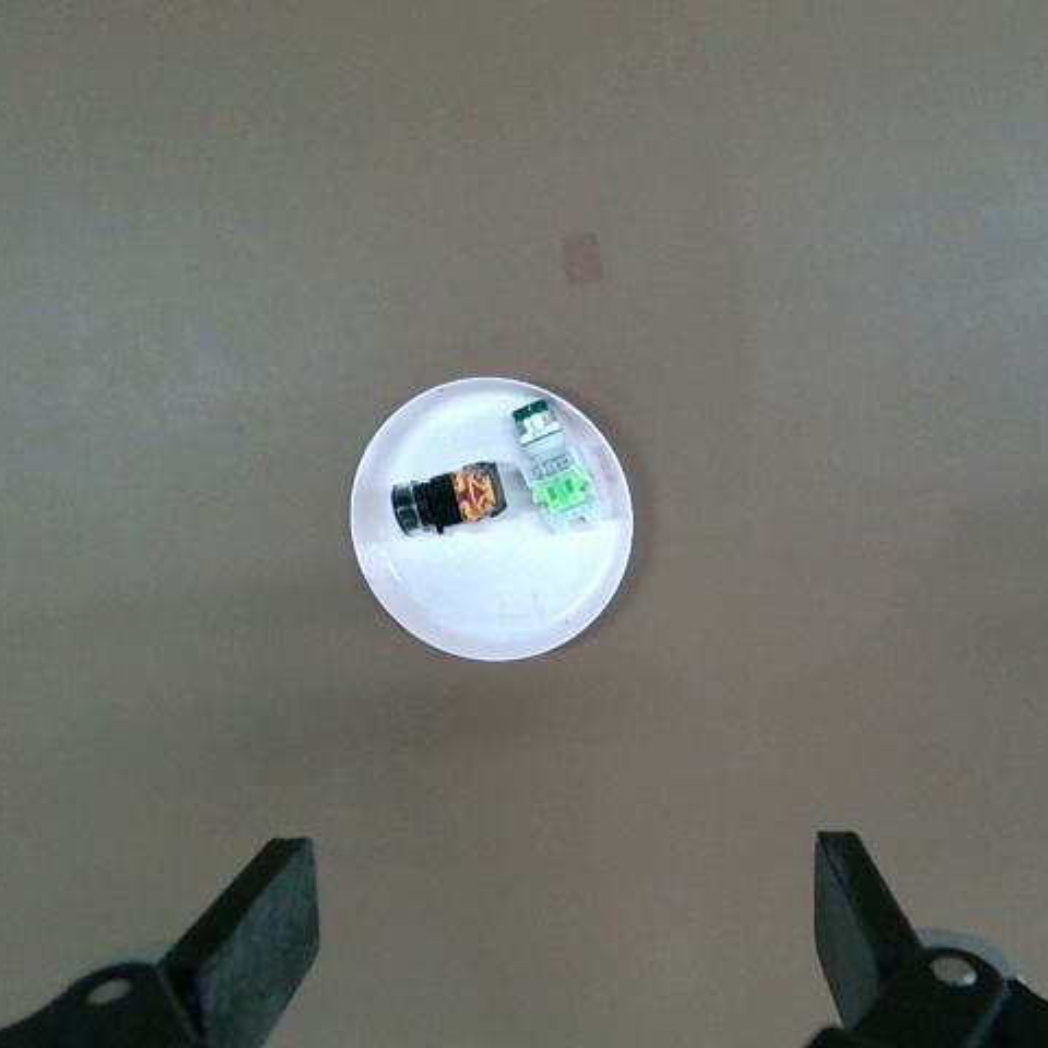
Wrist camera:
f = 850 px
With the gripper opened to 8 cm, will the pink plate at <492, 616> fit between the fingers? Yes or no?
No
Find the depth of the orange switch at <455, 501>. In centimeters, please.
53.4
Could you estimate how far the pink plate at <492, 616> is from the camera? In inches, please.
22.5
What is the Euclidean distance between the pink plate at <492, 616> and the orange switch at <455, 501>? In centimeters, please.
8.7
